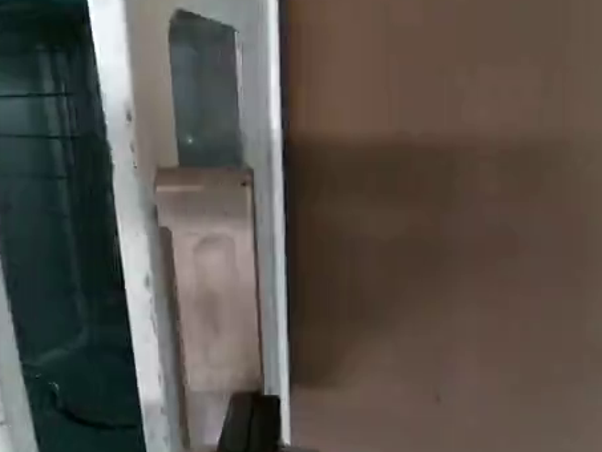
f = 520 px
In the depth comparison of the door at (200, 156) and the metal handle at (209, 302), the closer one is the metal handle.
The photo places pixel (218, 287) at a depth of 148 mm.
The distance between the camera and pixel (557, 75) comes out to 235 mm.
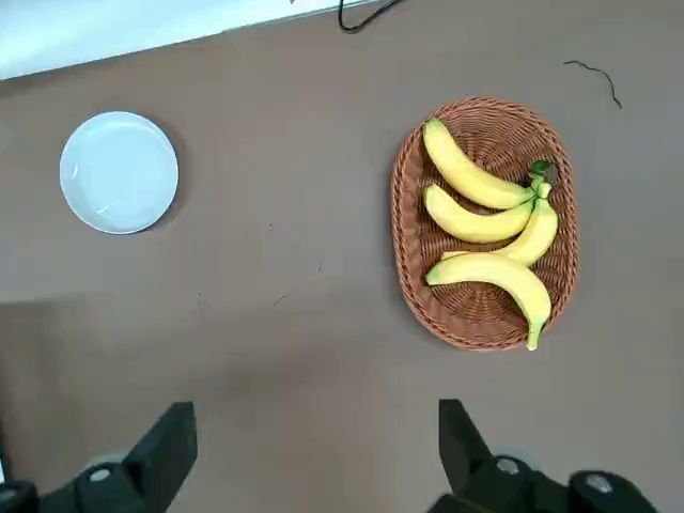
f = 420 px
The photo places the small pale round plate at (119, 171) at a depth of 645 mm.
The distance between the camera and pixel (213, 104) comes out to 639 mm.
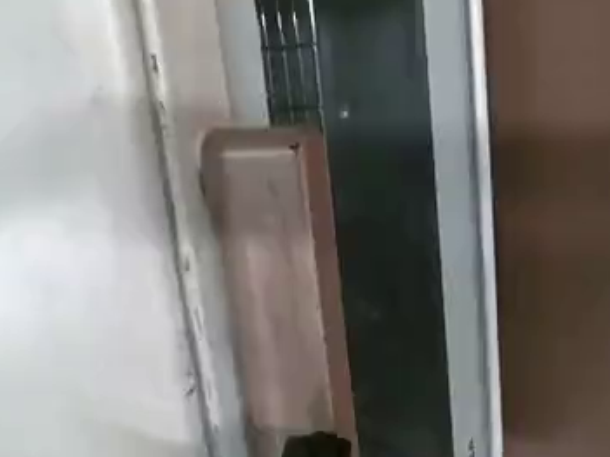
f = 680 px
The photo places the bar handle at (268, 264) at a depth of 155 mm.
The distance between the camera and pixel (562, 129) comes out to 288 mm.
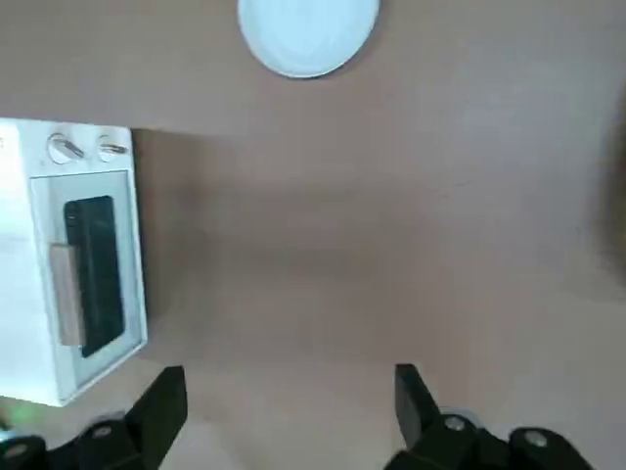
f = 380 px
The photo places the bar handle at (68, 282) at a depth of 462 mm.
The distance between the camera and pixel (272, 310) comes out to 612 mm.
